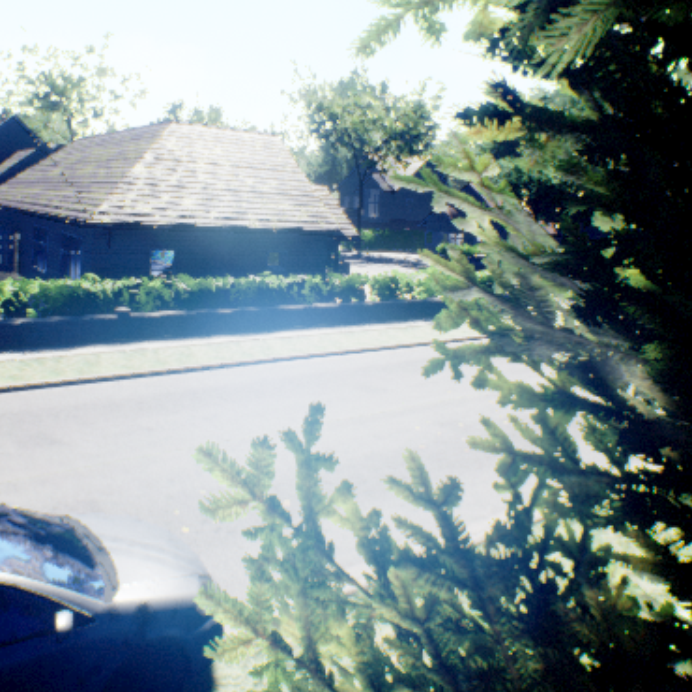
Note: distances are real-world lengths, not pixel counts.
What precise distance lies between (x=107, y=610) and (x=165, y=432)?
6.58m

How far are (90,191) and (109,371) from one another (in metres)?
10.9

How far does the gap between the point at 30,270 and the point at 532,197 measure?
3533 centimetres

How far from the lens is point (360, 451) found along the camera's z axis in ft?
37.7

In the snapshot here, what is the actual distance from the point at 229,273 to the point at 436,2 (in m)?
21.0

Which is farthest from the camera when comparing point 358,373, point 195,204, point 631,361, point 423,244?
point 423,244

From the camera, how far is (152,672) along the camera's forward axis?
518cm

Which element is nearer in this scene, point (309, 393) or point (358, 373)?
point (309, 393)

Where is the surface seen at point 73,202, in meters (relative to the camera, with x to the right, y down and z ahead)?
(-10.65, -5.57, 21.68)

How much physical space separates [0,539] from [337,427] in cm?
816

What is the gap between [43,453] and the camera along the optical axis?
32.1 ft

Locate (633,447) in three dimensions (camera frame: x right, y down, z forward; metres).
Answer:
(0.73, 0.25, 1.74)

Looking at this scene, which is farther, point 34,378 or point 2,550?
point 34,378

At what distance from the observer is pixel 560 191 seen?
1772 inches

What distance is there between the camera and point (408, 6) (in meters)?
2.46

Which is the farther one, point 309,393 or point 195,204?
point 195,204

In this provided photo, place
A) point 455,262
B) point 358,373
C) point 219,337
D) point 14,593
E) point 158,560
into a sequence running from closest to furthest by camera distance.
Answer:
point 455,262, point 14,593, point 158,560, point 358,373, point 219,337

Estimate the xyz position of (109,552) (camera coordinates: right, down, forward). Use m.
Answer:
(-2.21, 1.89, 5.58)

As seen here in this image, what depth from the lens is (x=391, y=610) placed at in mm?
2074

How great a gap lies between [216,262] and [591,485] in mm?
20254

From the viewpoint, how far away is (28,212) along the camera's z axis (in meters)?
25.4

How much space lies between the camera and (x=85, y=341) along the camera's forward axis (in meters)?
16.7

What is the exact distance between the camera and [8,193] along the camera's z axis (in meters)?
32.2
